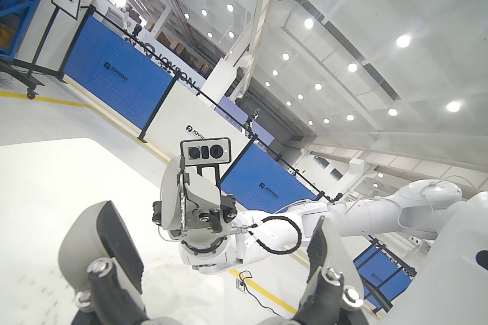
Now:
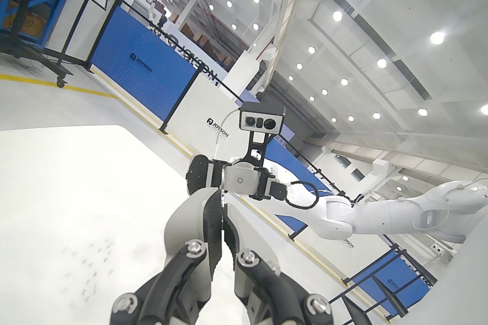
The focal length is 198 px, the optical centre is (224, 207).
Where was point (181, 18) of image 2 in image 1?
[156, 27]
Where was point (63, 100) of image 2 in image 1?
[34, 112]
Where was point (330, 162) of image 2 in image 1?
[310, 164]
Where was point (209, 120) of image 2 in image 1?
[189, 127]
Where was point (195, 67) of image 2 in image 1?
[172, 76]
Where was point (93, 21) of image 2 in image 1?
[64, 31]
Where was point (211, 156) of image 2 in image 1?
hidden
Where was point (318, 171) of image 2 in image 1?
[298, 173]
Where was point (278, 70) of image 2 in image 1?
[255, 76]
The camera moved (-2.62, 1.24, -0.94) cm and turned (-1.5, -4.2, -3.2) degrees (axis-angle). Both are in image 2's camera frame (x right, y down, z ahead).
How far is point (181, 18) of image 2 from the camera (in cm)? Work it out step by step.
Match in image 1: (156, 27)
Lens distortion: too large to triangulate
Estimated depth ~ 494.3 cm
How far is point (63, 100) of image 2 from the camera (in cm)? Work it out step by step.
Match in image 1: (34, 112)
Lens distortion: too large to triangulate
Estimated depth ~ 188.6 cm
